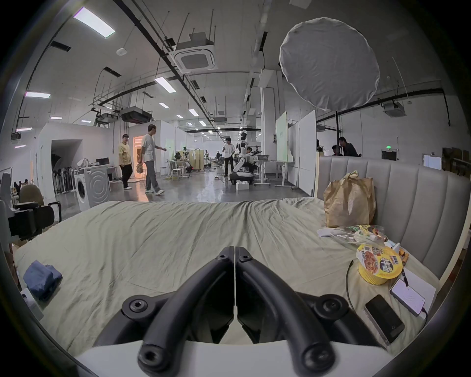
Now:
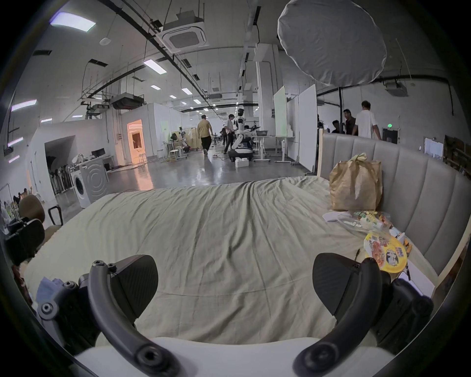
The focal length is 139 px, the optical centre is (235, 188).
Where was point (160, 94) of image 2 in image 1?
[168, 113]
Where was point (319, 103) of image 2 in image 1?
[319, 128]
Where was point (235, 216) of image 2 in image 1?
[232, 230]
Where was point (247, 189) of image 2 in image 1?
[245, 207]
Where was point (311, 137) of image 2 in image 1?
[311, 162]
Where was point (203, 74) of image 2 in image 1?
[210, 96]
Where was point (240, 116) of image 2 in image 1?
[243, 140]
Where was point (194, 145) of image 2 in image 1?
[197, 166]
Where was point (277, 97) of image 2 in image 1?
[279, 122]
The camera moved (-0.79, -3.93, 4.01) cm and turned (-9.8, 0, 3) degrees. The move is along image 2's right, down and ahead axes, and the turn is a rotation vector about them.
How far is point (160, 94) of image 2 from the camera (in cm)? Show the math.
In image 1: (168, 113)
Lens distortion: too large to triangulate
Estimated depth ≈ 554.3 cm
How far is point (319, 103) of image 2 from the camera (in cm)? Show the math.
In image 1: (319, 128)
Lens distortion: too large to triangulate
Estimated depth ≈ 647.5 cm
